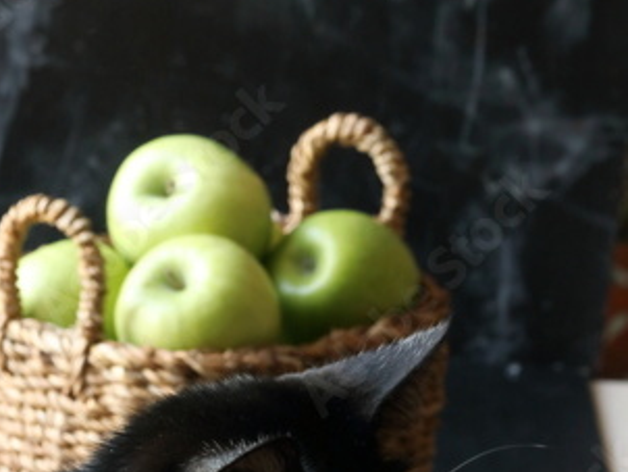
Work out how far the woven wicker basket at (109, 381) is from the camera's viewpoint. Use inches. 38.9 inches from the camera.
how far the pile of green apples at (219, 260) from pixel (7, 55)
Use inches. Looks like 18.1 inches.
how far apart the green apple at (186, 196) and the woven wicker basket at (109, 381)
Use inches. Close to 4.5 inches.
What's the distance to the pile of green apples at (219, 260) from the camera position (inches)? I'd say 39.1 inches.
Find the distance between the green apple at (186, 196) and the camera. Use inches. I'd estimate 41.2 inches.
distance camera pixel (7, 55)
Use inches. It's roughly 54.9 inches from the lens.
What is the depth value of pixel (300, 250) (inches)? About 41.7 inches.
